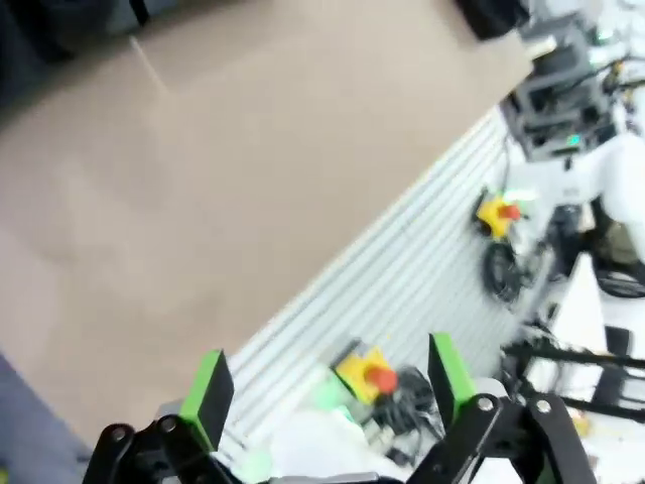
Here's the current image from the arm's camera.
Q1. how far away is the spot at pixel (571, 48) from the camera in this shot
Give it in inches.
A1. 78 in

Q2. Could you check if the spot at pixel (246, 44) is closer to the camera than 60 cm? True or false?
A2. true

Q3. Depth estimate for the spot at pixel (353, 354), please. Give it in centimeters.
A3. 60 cm

